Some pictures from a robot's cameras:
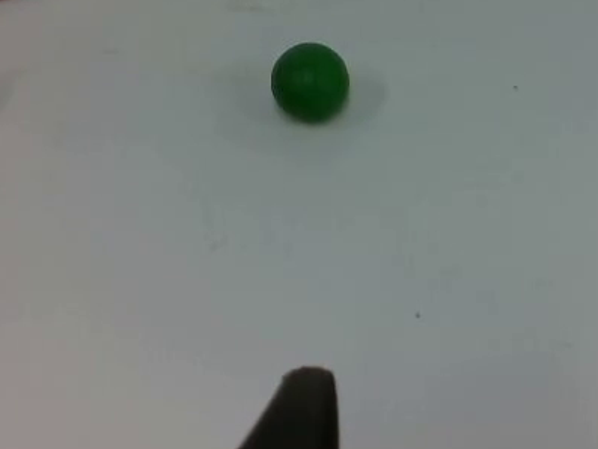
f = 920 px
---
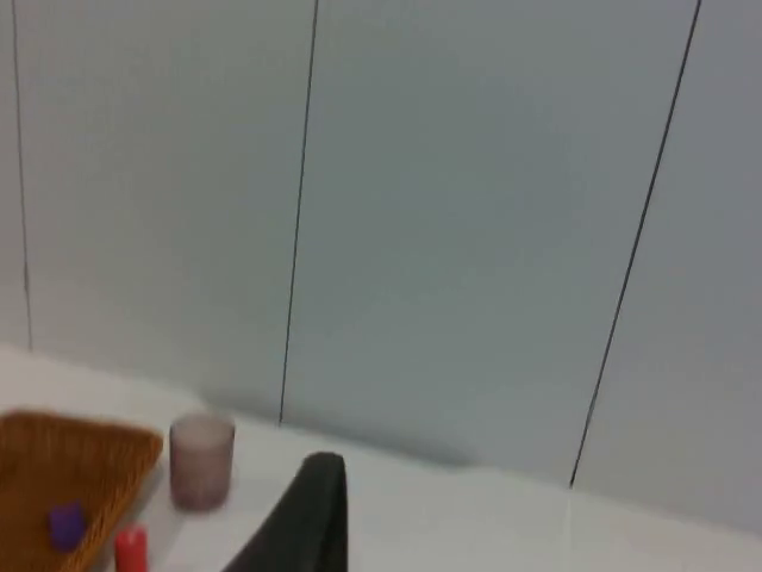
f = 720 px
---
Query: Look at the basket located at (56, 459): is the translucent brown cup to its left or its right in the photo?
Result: right
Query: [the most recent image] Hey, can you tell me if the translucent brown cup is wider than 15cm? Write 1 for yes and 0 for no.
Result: 0
